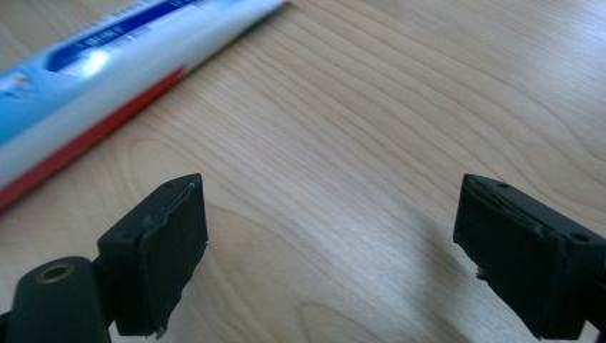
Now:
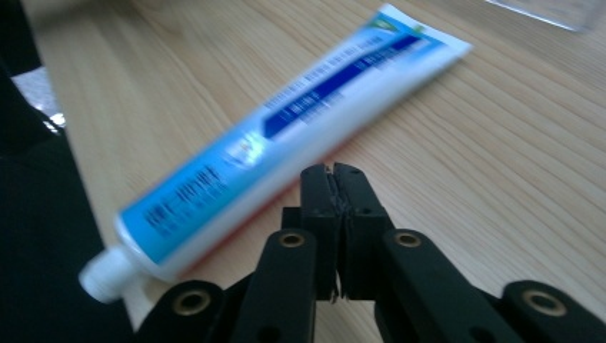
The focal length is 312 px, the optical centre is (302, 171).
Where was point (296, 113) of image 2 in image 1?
[92, 45]
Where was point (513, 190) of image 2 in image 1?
[331, 114]
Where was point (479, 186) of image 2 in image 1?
[300, 113]
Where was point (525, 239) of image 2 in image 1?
[338, 155]
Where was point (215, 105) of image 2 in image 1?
hidden
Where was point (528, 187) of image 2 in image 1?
[344, 110]
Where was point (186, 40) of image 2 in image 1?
[9, 0]
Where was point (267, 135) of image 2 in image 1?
[53, 68]
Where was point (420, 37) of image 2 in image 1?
out of view
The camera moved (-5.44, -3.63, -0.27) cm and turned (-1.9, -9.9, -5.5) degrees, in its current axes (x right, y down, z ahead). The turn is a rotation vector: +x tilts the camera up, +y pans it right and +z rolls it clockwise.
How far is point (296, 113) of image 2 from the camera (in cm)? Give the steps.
In image 1: (92, 45)
Lens distortion: small
Without the rotation = (92, 45) rotated by (1.9, 9.9, 5.5) degrees = (172, 29)
Disparity in x = 172 - 296 = -124 px
Pixels from centre = 172 - 302 = -130 px
Depth = (focal length * move right - pixels from centre * move ahead) / disparity = (312 * (-5.44) - (-130) * (-0.27)) / (-124) = (-1697.28 - 35.1) / (-124) = -1732.38 / (-124) = 14.0 cm
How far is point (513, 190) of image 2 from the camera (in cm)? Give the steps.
In image 1: (331, 114)
Lens distortion: small
Without the rotation = (331, 114) rotated by (1.9, 9.9, 5.5) degrees = (393, 107)
Disparity in x = 393 - 513 = -120 px
Pixels from centre = 393 - 302 = 91 px
Depth = (focal length * move right - pixels from centre * move ahead) / disparity = (312 * (-5.44) - 91 * (-0.27)) / (-120) = (-1697.28 - (-24.57)) / (-120) = -1672.71 / (-120) = 13.9 cm
